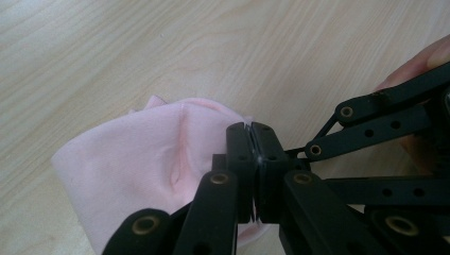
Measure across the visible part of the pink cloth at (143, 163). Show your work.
Physical size ≈ 10.2 cm
Edge pixels: (73, 203), (234, 112)
Apparent size = √((234 − 73)² + (203 − 112)²) = 185 px
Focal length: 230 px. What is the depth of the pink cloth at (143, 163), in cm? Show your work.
Distance = focal length × physical size ÷ apparent size = 230 × 10.2 ÷ 185 = 12.7 cm
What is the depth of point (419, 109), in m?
0.090
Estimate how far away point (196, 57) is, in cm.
16.6
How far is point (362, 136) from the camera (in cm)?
10.0
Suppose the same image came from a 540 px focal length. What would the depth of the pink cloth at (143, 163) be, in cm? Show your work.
Distance = focal length × physical size ÷ apparent size = 540 × 10.2 ÷ 185 = 29.8 cm
